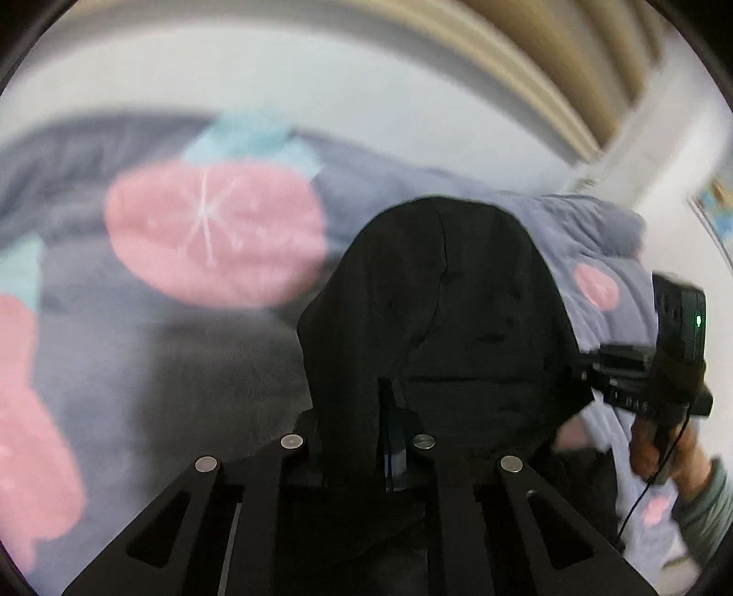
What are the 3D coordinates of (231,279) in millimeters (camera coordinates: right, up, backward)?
(-116, 29, -231)

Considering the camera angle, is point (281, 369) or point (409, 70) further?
point (409, 70)

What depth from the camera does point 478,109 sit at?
35.8 cm

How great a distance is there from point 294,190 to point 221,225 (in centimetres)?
9.2

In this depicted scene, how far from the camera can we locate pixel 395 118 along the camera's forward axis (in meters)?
0.349

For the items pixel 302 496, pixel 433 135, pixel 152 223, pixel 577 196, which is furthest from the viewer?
pixel 577 196

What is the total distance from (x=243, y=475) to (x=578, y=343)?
53.8 centimetres

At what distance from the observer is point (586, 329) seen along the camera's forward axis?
1.381ft

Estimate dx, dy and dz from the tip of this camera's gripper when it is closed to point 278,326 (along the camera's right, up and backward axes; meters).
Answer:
(-0.071, 0.023, -0.104)

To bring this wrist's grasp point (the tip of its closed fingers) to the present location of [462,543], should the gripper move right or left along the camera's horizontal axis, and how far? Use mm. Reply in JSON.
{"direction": "right", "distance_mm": 21}

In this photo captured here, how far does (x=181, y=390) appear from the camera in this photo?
0.568 ft

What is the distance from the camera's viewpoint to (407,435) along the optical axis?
85mm

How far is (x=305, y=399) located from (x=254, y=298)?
0.098m

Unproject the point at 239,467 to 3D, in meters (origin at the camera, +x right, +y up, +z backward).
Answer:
(-0.035, -0.044, -0.067)

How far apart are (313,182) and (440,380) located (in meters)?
0.251

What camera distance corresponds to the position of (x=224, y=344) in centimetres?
20.6

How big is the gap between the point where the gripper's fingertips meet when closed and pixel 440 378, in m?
0.099

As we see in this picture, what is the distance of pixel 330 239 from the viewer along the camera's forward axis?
0.940 ft

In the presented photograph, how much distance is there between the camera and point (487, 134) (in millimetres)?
406

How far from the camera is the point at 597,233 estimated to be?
0.484 m

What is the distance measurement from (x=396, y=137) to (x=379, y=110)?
0.191 feet

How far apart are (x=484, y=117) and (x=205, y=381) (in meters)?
0.544

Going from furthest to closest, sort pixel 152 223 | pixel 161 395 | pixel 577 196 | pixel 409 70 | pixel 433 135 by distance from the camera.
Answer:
1. pixel 577 196
2. pixel 433 135
3. pixel 409 70
4. pixel 152 223
5. pixel 161 395

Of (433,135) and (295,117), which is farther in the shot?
(433,135)

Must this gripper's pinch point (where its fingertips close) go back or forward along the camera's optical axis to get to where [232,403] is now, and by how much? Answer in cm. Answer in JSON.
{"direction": "forward", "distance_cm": 5.6}

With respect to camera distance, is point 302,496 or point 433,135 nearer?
point 302,496

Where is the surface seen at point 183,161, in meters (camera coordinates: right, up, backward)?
(-0.205, 0.174, -0.245)
